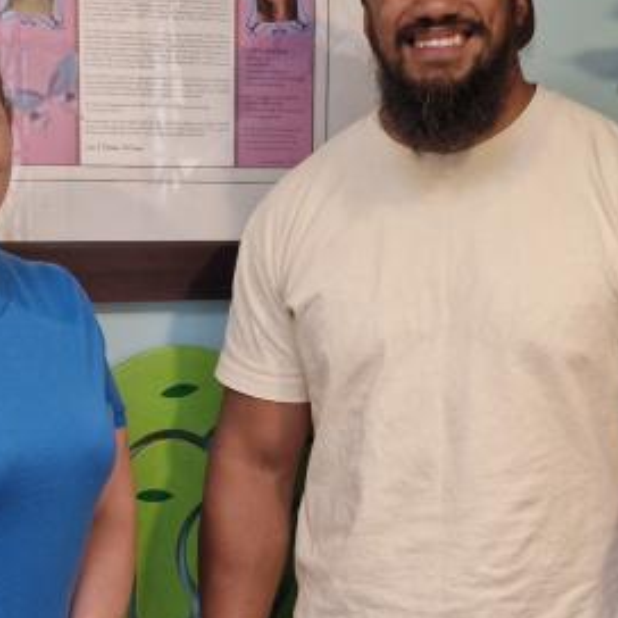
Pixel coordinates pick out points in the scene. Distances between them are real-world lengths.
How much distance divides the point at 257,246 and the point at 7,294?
1.15ft

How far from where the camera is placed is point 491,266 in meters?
1.78

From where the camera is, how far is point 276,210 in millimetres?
1940

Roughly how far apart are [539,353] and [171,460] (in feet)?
1.91

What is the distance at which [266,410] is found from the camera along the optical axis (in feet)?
6.35

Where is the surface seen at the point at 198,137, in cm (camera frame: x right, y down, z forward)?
(-14, -22, 209)

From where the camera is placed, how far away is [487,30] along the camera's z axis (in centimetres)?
184

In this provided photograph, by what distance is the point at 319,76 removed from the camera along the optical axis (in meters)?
2.13

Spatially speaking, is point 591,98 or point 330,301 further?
point 591,98

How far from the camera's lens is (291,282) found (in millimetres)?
1883

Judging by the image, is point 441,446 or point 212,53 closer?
point 441,446

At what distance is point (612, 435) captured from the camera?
181 cm

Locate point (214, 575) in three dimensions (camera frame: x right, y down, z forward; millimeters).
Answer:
(-115, 328, 1983)

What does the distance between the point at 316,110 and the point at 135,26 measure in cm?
26

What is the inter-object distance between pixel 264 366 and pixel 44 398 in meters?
0.36

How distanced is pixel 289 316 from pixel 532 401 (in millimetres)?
319

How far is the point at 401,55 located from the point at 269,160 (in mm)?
334

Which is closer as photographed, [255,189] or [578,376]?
[578,376]

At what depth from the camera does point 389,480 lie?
179 cm

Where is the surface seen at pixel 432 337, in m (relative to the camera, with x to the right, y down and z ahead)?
(0.14, 0.03, 1.78)

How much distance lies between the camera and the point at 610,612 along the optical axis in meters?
1.79
